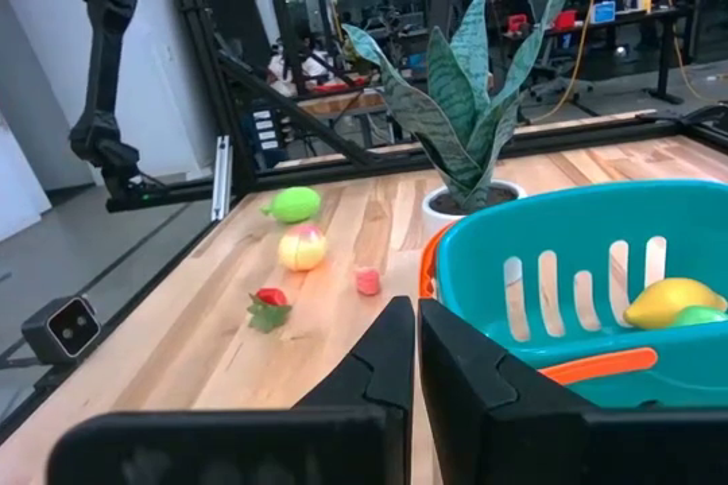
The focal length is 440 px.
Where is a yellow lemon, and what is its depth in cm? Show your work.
Pixel: (674, 294)
Edges: (667, 279), (677, 315)
Size in pixels = √((677 − 667)² + (315 − 279)²) = 37 px
Actual size ≈ 2.4 cm
Depth = focal length × actual size ÷ size in pixels = 440 × 2.4 ÷ 37 = 28.5 cm
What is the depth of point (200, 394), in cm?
34.4
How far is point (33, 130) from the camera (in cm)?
340.8
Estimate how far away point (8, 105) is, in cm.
333.6
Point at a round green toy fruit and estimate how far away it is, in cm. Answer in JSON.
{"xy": [294, 206], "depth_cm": 59.6}
